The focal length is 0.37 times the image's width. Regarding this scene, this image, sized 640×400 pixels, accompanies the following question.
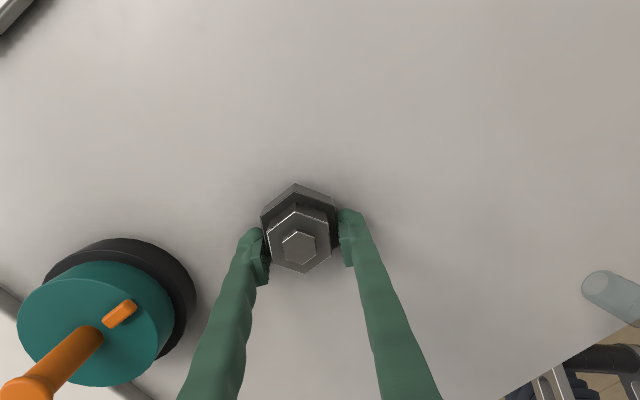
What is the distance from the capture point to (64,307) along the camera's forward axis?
0.455 feet

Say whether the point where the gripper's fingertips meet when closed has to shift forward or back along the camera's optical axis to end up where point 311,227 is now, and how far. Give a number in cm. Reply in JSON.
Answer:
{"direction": "back", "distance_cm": 3.9}

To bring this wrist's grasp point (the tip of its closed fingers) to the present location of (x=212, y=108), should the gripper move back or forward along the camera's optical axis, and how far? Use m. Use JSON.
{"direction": "back", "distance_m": 0.020}

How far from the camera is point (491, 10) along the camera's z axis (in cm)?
14.7

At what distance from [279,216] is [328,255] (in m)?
0.035

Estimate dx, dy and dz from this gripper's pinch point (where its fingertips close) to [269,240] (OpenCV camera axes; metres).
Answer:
(-0.015, -0.003, -0.038)

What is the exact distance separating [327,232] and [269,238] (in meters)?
0.031

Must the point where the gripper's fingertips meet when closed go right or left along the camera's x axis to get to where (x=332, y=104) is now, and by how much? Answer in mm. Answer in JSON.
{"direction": "right", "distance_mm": 19}

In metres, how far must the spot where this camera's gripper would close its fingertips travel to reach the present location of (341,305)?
0.067

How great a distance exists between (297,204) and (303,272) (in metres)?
0.038

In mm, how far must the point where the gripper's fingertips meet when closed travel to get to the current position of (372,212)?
50

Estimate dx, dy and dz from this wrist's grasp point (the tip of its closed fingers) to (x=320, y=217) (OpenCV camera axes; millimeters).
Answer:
(11, -15, -34)

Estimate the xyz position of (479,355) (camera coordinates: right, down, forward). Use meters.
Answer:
(0.136, 0.133, 0.215)

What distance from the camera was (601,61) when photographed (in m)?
0.158

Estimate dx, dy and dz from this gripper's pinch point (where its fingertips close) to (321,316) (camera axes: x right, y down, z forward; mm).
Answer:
(12, 66, 24)

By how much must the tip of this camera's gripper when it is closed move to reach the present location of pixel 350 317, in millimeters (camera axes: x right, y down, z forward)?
(35, 67, 26)

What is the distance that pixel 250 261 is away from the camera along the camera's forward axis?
0.133 meters

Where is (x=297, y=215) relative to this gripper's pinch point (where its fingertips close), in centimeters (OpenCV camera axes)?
(0.0, -1.7, -4.1)

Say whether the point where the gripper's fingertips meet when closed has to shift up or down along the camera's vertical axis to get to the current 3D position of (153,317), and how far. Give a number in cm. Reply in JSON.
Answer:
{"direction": "down", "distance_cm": 4.3}

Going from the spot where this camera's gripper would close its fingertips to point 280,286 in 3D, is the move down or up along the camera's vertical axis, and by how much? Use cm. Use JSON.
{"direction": "down", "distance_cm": 3.9}
